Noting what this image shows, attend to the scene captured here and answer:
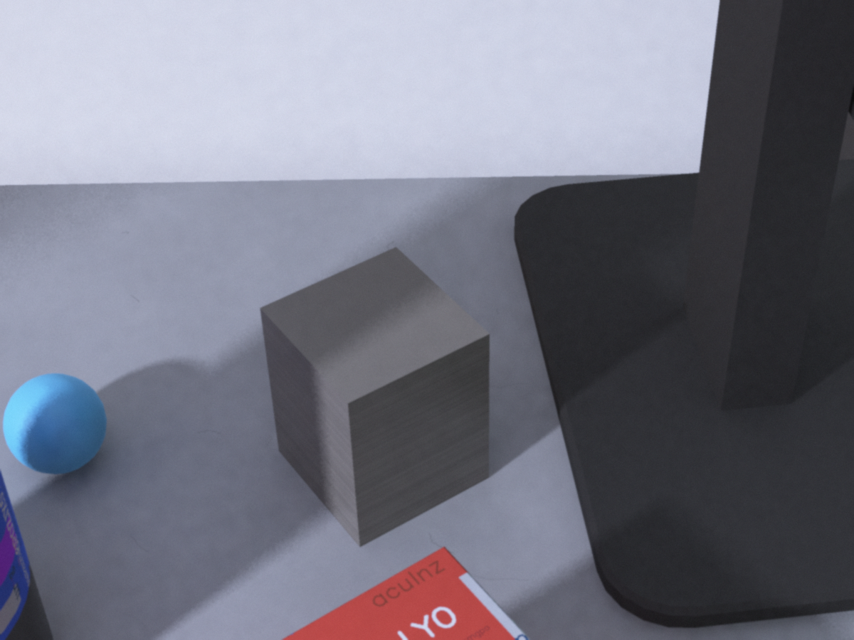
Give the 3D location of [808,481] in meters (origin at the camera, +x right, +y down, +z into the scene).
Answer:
(0.126, 0.053, 0.499)

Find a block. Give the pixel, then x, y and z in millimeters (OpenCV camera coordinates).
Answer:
[379,392], at (-14, 22, 457)

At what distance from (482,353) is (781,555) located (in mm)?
114

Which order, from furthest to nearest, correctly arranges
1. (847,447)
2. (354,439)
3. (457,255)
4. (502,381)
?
(457,255) → (502,381) → (847,447) → (354,439)

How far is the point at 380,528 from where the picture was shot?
1.630 ft

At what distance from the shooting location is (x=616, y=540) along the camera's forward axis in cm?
48.3

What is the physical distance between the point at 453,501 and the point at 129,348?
0.14 meters

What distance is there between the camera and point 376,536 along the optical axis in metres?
0.50

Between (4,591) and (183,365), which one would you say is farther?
(183,365)

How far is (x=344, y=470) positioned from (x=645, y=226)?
0.19 metres

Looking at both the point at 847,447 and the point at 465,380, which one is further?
the point at 847,447

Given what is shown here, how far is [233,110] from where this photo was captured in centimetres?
234.2

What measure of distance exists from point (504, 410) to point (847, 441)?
11.8cm

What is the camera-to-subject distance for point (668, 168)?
2.20m

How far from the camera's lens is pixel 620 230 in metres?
0.60

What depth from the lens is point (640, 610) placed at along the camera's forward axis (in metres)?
0.47

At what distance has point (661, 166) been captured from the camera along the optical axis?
2.21 metres

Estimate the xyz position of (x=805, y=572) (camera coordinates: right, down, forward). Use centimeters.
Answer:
(11.8, 7.9, 47.2)
